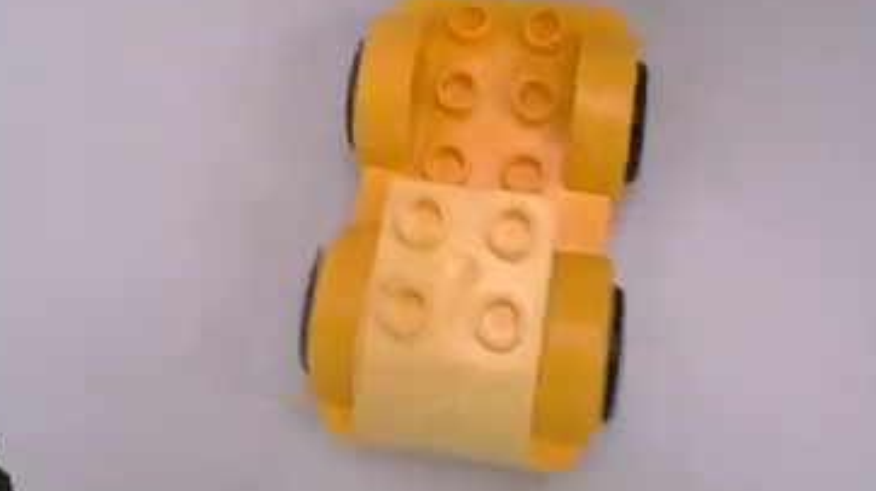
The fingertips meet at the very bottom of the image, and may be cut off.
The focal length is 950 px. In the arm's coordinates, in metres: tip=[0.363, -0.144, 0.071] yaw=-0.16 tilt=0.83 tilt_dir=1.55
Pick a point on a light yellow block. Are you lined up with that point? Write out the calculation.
Light yellow block: pixel (451, 334)
Where the gripper would land if it went straight down: (530, 481)
Gap right in the picture ≈ -0.011 m
Gap up in the picture ≈ 0.024 m
Picture right, in the arm's axes = (cos(yaw), sin(yaw)) = (cos(-0.16), sin(-0.16)) = (0.987, -0.159)
Picture up, in the arm's axes = (-sin(yaw), cos(yaw)) = (0.159, 0.987)
Move = gap right × picture right + gap up × picture up = -0.011 × (0.987, -0.159) + 0.024 × (0.159, 0.987) = (-0.007, 0.025) m
Target = tip + move = (0.363, -0.144) + (-0.007, 0.025) = (0.356, -0.119) m
Distance to move = √((-0.007)² + 0.025²) = 0.026 m
Lined up (within 0.02 m)? 0.026 ≥ 0.02, so no
